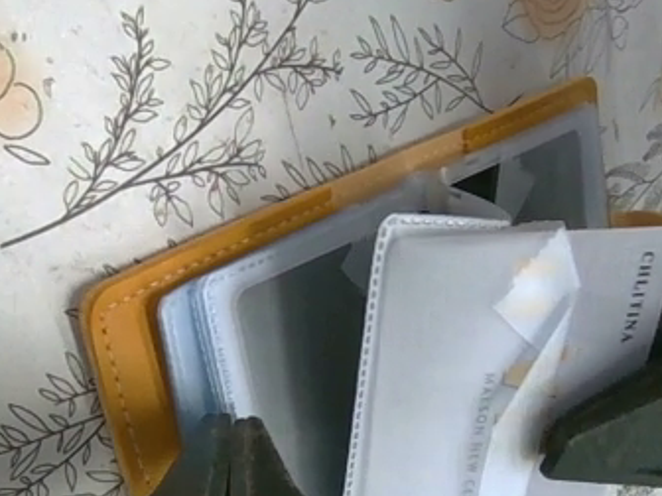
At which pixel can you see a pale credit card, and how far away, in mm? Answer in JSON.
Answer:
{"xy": [450, 372], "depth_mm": 150}

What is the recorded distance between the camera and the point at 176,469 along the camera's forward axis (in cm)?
11.0

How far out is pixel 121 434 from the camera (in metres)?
0.14

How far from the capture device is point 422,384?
0.15m

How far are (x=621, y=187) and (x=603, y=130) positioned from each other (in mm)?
22

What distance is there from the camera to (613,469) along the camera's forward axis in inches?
6.42

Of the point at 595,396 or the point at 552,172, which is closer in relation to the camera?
the point at 595,396

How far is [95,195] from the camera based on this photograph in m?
0.13

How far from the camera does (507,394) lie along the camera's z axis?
15.4cm

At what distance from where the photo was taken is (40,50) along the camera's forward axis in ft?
0.41

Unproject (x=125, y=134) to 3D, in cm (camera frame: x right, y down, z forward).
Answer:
(-3.3, -1.8, 13.6)

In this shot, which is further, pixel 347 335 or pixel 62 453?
pixel 347 335

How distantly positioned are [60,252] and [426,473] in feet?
0.26

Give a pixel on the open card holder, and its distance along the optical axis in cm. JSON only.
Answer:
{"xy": [119, 369], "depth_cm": 13.5}

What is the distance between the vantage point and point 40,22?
0.12 meters

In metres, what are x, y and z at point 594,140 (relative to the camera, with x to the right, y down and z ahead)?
(0.070, -0.028, 0.238)

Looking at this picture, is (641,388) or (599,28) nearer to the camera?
(641,388)

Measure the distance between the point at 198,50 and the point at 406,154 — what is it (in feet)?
0.19

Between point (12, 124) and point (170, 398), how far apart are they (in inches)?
2.05
